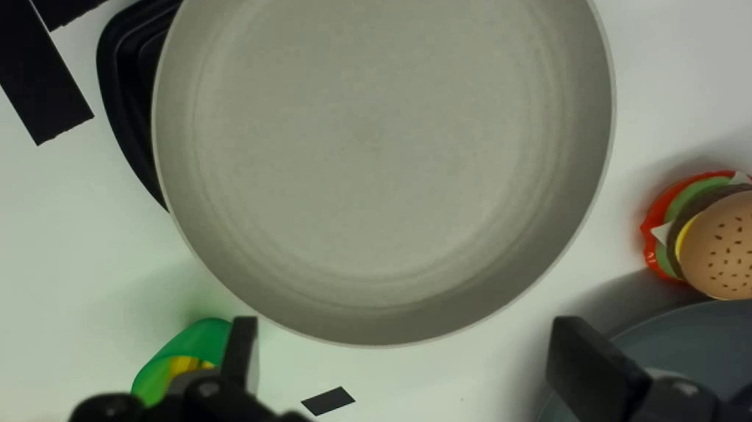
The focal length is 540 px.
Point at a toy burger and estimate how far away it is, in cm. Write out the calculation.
Position in the image: (703, 222)
Opposite edges: (702, 175), (702, 292)
Span in pixels = 292 − 175 = 117 px
Actual span ≈ 7.2 cm
Depth = focal length × actual span / span in pixels = 540 × 7.2 / 117 = 33.2 cm
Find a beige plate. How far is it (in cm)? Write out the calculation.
Position in the image: (384, 127)
Opposite edges: (159, 172), (601, 172)
Span in pixels = 601 − 159 = 442 px
Actual span ≈ 25.1 cm
Depth = focal length × actual span / span in pixels = 540 × 25.1 / 442 = 30.7 cm
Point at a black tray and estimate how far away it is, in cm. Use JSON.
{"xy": [135, 31], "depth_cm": 32.1}
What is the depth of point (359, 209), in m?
0.345
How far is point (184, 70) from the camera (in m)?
0.310
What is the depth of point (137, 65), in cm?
33.6
